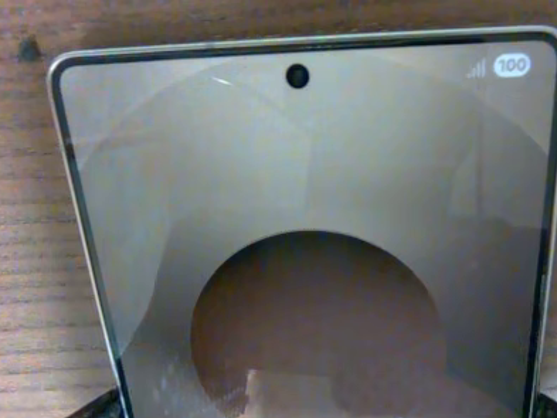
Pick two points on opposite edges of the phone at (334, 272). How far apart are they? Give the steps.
Real size ≈ 8.0 cm
Opposite edges: (92, 279), (550, 266)
Apparent size = √((550 - 92)² + (279 - 266)²) = 458 px
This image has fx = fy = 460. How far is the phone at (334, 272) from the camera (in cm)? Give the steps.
Distance = focal length · real size / apparent size = 460 · 8.0 / 458 = 8.0 cm
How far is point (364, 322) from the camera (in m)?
0.082
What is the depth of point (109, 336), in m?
0.085
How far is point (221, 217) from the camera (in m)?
0.075
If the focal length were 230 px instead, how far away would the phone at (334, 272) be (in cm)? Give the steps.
Distance = focal length · real size / apparent size = 230 · 8.0 / 458 = 4.0 cm
